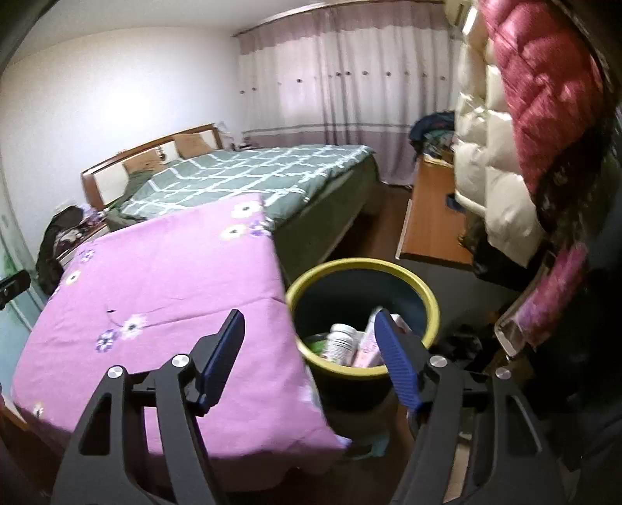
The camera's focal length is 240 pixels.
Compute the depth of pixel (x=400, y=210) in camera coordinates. Estimated at 2289 mm.
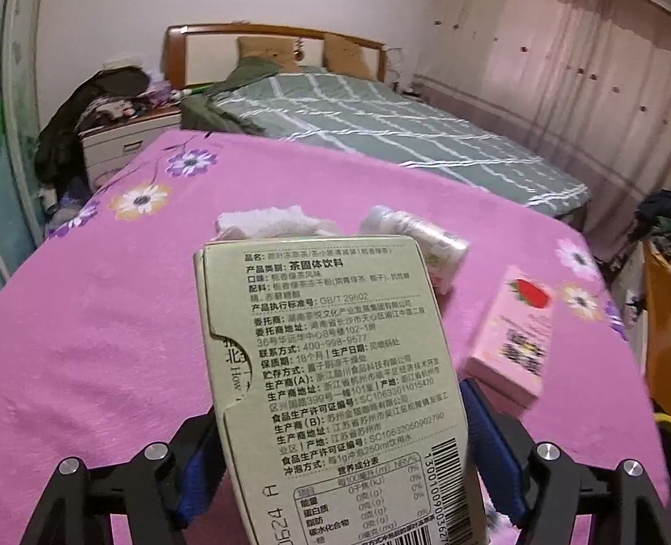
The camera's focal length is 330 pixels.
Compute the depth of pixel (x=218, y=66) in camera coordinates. Estimated at 1803 mm.
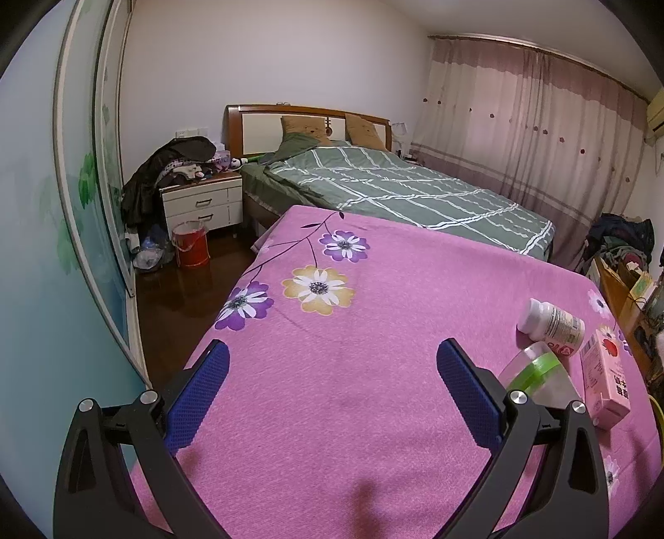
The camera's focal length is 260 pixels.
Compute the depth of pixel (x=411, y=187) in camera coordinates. Estimated at 1570 mm.
